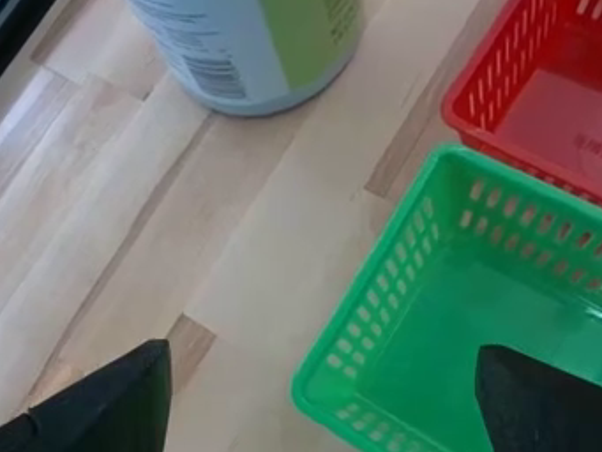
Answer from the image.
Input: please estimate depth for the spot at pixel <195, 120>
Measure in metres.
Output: 0.308m
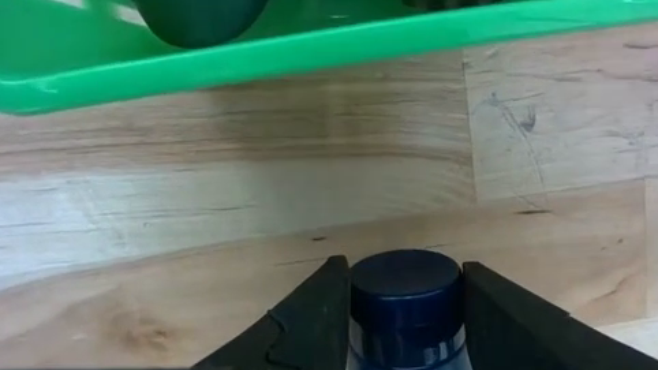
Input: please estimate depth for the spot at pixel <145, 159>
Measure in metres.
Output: 0.119m
